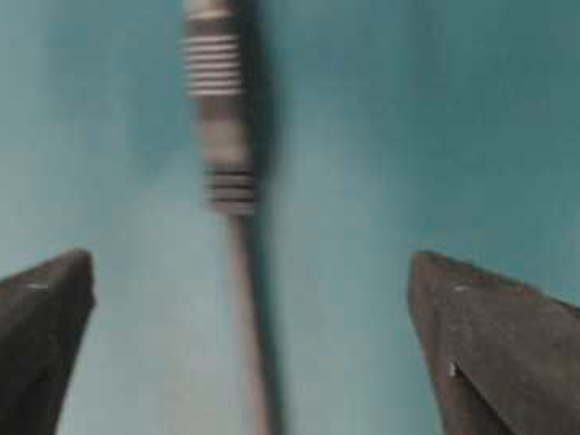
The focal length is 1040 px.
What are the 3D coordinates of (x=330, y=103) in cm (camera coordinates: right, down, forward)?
(0.7, -1.9, 17.5)

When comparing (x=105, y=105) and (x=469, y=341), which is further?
(x=105, y=105)

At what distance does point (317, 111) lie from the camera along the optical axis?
176 millimetres

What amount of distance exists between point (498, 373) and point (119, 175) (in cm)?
8.5

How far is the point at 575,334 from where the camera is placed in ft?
0.367

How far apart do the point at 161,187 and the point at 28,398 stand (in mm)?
55

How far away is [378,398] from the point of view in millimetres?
192

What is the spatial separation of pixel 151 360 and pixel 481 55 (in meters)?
0.080

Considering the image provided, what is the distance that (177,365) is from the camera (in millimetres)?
192

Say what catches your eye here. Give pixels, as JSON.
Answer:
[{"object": "cable", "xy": [240, 244]}]

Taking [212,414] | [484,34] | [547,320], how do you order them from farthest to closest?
[212,414]
[484,34]
[547,320]

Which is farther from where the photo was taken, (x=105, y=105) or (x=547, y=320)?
(x=105, y=105)

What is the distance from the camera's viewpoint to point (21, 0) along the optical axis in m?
0.172

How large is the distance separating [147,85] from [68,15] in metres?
0.017

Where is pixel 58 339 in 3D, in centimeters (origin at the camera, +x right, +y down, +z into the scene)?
(-3.2, 1.7, 14.1)

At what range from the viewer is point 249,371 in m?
0.190

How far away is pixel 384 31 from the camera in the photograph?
0.563 ft

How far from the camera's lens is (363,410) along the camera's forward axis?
193mm
